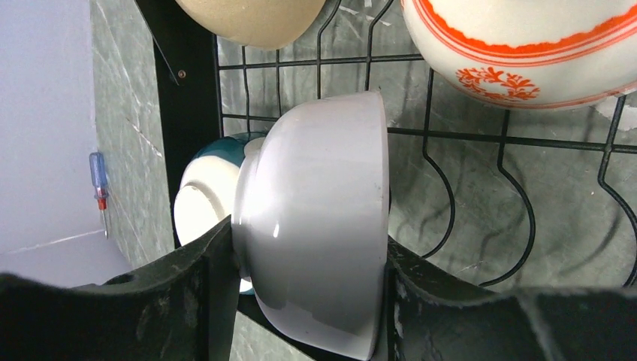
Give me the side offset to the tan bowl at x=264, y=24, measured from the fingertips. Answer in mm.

My estimate is 25 millimeters left.

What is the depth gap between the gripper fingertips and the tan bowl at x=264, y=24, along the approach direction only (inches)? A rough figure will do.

Close to 4 inches.

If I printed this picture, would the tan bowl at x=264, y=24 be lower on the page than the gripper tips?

No.

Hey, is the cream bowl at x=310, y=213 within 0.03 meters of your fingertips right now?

No

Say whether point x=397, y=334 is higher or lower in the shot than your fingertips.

In the shot, point x=397, y=334 appears lower than the fingertips.

